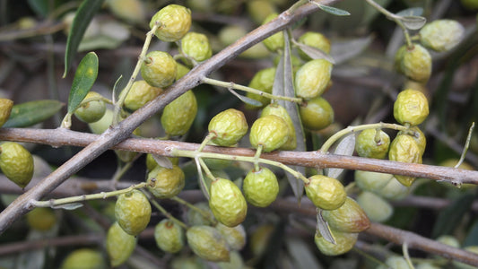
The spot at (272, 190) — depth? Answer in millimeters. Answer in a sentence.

The depth is 255 mm.

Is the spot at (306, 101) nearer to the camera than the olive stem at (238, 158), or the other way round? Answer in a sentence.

Pretty sure it's the olive stem at (238, 158).

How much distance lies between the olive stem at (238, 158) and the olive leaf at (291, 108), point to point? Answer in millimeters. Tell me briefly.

Just about 49 mm.

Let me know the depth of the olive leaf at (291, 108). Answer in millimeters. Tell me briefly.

About 290 mm from the camera.

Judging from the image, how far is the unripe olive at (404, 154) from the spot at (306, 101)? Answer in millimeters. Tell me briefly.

~52 mm

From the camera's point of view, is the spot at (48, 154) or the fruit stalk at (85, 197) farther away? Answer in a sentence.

The spot at (48, 154) is the more distant one.

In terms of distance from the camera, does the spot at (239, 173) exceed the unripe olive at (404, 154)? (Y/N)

Y

